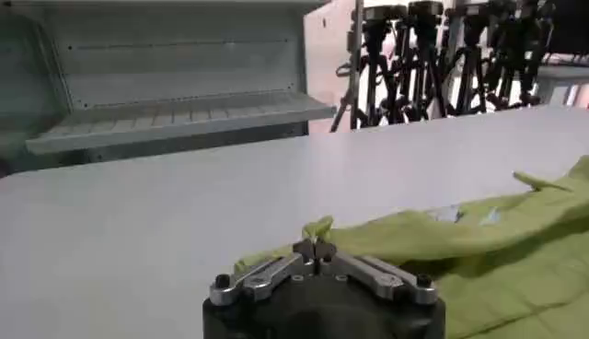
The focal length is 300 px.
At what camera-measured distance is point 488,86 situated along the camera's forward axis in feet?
4.82

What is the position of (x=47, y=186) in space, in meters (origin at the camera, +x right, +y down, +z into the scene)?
(-0.336, 0.018, 0.408)

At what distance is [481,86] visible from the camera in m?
1.43

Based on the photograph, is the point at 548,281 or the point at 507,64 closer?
the point at 548,281

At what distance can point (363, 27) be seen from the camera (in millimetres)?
1185

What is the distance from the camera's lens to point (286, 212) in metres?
0.33

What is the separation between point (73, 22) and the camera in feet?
3.33

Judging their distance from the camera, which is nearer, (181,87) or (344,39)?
(181,87)

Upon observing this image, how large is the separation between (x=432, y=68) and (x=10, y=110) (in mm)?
1508

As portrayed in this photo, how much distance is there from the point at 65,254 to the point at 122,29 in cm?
105.9

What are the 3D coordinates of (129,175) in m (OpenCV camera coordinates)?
(-0.237, 0.003, 0.432)

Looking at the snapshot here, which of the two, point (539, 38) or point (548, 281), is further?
point (539, 38)

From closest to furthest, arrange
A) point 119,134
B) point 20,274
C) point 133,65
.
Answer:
1. point 20,274
2. point 119,134
3. point 133,65

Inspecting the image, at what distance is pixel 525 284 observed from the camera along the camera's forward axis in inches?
8.65

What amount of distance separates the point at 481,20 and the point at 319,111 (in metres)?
0.89

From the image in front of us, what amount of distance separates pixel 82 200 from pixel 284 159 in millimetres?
271

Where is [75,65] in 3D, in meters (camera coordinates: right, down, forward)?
(-0.770, -0.377, 1.056)

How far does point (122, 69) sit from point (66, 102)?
22.5 cm

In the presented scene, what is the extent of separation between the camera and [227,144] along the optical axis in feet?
4.28

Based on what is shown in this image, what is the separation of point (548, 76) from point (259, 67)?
4.591 feet

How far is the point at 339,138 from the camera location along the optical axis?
0.56 metres

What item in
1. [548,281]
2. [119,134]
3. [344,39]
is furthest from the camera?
[344,39]

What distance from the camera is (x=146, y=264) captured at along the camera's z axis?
0.26m
